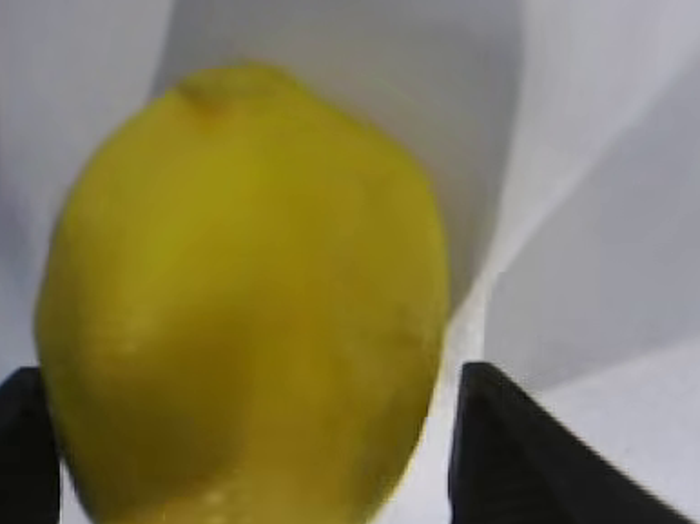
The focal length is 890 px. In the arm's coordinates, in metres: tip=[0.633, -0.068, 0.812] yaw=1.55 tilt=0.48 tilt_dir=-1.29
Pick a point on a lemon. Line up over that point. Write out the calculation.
Lemon: pixel (243, 408)
Spot straight below the gripper: (247, 425)
Offset right in the picture ≈ 0.006 m
Offset up in the picture ≈ 0.015 m
Picture right, in the arm's axes = (cos(yaw), sin(yaw)) = (cos(1.55), sin(1.55)) = (0.021, 1.000)
Picture up, in the arm's axes = (-sin(yaw), cos(yaw)) = (-1.000, 0.021)
Move = offset right × picture right + offset up × picture up = 0.006 × (0.021, 1.000) + 0.015 × (-1.000, 0.021) = (-0.015, 0.006) m
Target = tip + move = (0.633, -0.068) + (-0.015, 0.006) = (0.618, -0.062) m
Distance to move = √((-0.015)² + 0.006²) = 0.016 m
Already lined up (within 0.02 m)? 0.016 < 0.02, so yes
